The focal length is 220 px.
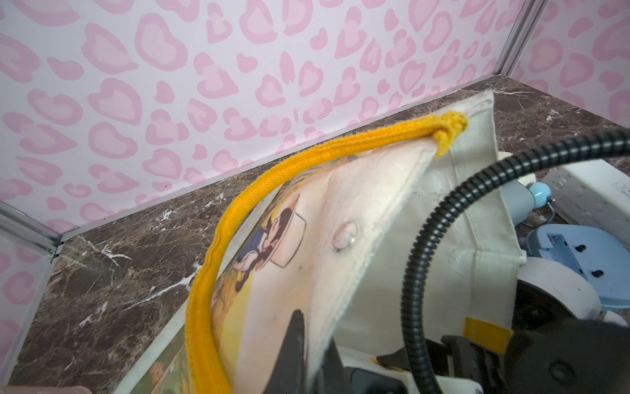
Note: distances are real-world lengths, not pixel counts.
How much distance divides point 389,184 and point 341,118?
19.90 inches

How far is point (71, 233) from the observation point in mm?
478

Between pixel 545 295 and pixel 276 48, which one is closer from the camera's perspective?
pixel 545 295

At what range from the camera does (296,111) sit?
502 millimetres

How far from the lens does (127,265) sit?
1.309 ft

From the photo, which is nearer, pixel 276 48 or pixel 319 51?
pixel 276 48

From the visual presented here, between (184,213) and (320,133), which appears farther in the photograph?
(320,133)

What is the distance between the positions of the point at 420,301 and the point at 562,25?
78.6 centimetres

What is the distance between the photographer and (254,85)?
0.436 meters

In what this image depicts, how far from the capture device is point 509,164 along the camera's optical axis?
0.077 metres

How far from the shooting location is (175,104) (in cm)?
40.9

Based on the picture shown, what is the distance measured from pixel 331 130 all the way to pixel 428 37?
0.935 ft

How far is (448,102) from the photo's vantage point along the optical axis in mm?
553

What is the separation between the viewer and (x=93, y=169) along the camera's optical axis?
0.434 m

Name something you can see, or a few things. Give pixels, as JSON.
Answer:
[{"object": "canvas bag", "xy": [443, 190]}]

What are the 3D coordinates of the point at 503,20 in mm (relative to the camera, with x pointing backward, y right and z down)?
(-534, 476, -399)

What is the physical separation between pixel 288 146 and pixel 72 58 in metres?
0.383

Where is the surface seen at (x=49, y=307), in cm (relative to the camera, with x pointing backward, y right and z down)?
(-37.2, -43.8, 17.6)
